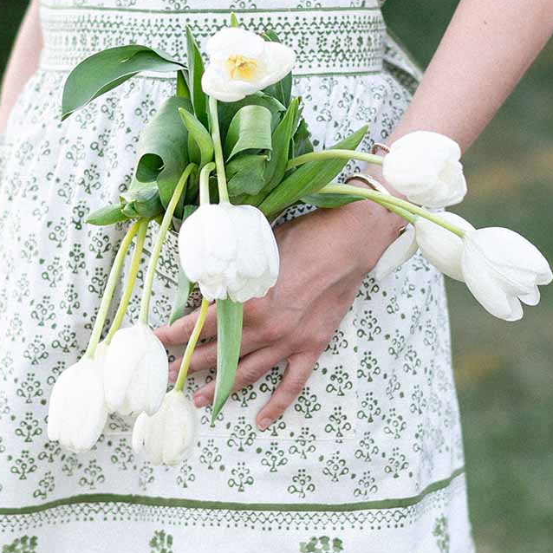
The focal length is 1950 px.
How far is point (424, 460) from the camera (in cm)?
165.7
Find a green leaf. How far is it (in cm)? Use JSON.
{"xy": [226, 350], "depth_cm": 135.3}
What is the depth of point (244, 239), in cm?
129.6
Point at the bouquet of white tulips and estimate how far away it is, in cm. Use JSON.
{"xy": [232, 217], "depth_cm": 130.1}
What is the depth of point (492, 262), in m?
1.316
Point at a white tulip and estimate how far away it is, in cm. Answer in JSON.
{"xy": [79, 404], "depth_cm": 133.0}
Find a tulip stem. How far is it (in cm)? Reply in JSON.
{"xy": [161, 238], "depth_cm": 136.0}
